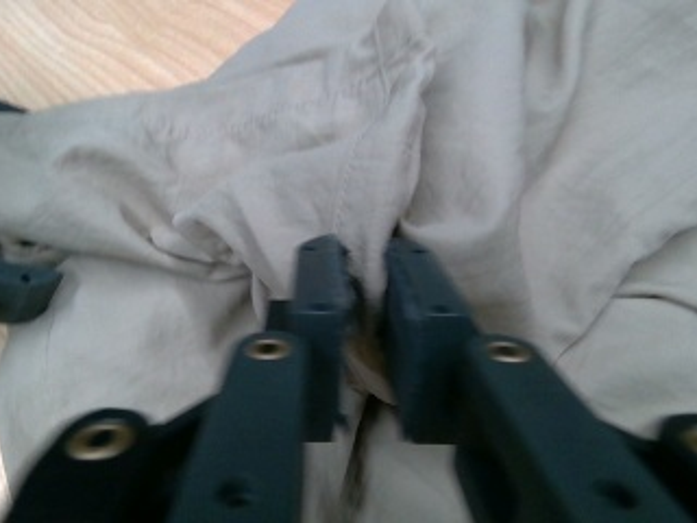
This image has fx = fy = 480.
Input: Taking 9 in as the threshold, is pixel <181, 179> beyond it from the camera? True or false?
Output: false
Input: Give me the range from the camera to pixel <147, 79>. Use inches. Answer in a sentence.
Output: The estimated depth of pixel <147, 79> from the camera is 9.4 in.
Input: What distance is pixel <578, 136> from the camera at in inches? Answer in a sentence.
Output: From the lens, pixel <578, 136> is about 6.7 in away.
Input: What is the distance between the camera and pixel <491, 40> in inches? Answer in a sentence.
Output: As far as I can tell, pixel <491, 40> is 6.4 in from the camera.
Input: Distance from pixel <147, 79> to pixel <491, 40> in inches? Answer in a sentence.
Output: The Euclidean distance from pixel <491, 40> to pixel <147, 79> measures 6.8 in.
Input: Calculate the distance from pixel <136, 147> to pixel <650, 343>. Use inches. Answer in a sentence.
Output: A straight line from pixel <136, 147> to pixel <650, 343> would be 6.7 in long.
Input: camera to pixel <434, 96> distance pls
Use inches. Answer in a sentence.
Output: The camera is separated from pixel <434, 96> by 6.0 in.
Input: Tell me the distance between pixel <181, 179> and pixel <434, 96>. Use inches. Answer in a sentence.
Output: The distance separating pixel <181, 179> and pixel <434, 96> is roughly 3.4 in.
